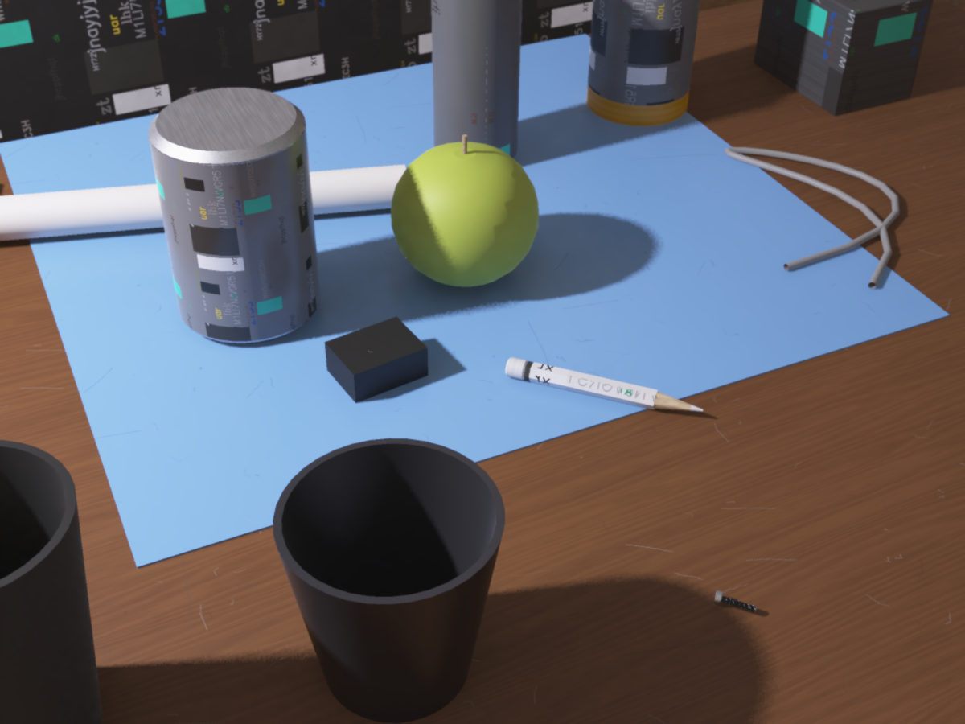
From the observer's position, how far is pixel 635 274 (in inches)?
26.84

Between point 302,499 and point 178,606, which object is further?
point 178,606

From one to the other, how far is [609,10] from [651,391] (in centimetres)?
30.7

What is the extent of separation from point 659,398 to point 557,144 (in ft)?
0.884

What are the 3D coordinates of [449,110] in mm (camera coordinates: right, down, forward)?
(-20, -152, 745)

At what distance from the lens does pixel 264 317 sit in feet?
2.022

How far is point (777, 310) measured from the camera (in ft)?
2.152

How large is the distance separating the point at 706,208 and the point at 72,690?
0.468 metres

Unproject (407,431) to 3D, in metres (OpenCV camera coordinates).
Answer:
(-0.035, 0.032, 0.577)

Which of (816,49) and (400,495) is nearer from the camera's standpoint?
(400,495)

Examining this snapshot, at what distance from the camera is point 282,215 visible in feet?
1.935

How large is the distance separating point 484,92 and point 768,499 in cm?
31.6

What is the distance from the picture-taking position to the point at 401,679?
429 mm

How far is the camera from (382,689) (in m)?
0.434

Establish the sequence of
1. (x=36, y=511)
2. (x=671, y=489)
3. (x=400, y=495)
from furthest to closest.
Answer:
(x=671, y=489) → (x=400, y=495) → (x=36, y=511)

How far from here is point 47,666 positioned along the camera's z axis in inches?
15.58

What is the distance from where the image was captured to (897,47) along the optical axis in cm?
82.6
